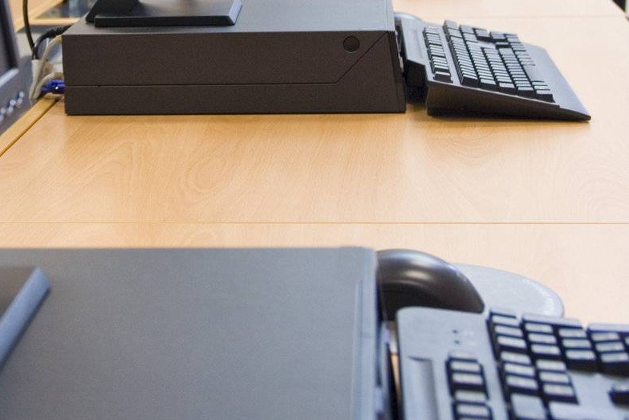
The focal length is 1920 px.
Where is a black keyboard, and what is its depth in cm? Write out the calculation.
Position in the image: (483, 74)
Edge pixels: (398, 42), (588, 115)
Size in the image = sqrt((588 - 398)^2 + (115 - 42)^2) = 204 px
Real size: about 23.3 cm
Depth = focal length * real size / size in the image = 1920 * 23.3 / 204 = 219.3 cm
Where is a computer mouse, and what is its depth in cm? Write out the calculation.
Position in the image: (423, 284)
Edge pixels: (376, 273), (483, 301)
Size in the image = sqrt((483 - 376)^2 + (301 - 273)^2) = 111 px
Real size: about 9.0 cm
Depth = focal length * real size / size in the image = 1920 * 9.0 / 111 = 155.7 cm
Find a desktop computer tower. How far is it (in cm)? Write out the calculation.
Position in the image: (239, 61)
Edge pixels: (64, 71), (395, 50)
Size in the image = sqrt((395 - 64)^2 + (71 - 50)^2) = 332 px
Real size: about 37.7 cm
Depth = focal length * real size / size in the image = 1920 * 37.7 / 332 = 218.0 cm
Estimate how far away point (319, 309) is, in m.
1.42
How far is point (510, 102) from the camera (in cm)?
214.8
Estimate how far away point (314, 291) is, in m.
1.45
